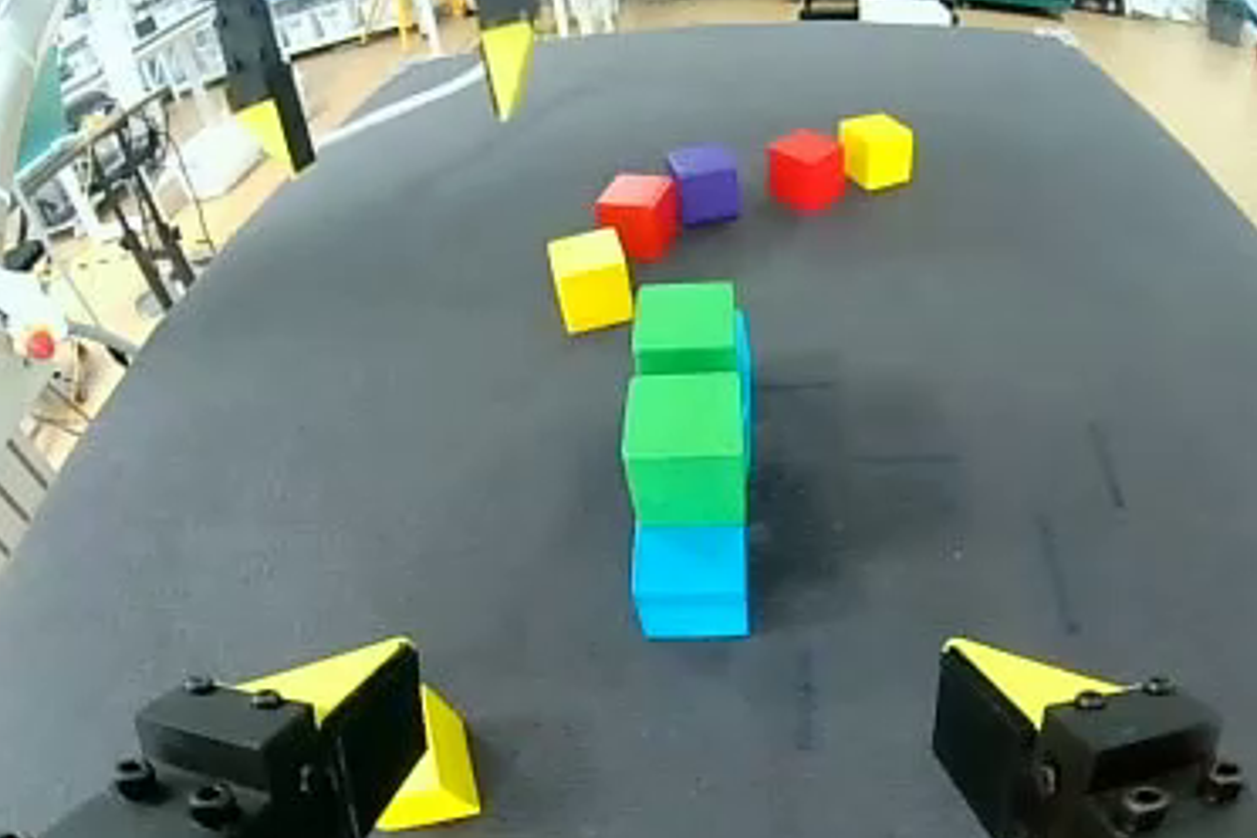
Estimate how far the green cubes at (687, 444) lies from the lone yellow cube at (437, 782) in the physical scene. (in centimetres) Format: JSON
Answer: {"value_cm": 10.5}
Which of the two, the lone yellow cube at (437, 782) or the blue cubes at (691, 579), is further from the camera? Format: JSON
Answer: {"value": "blue cubes"}
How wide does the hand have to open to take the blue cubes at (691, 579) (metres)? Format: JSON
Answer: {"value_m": 0.032}
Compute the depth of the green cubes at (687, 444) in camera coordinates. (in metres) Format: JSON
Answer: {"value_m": 0.176}
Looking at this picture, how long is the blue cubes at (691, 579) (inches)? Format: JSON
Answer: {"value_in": 4.2}
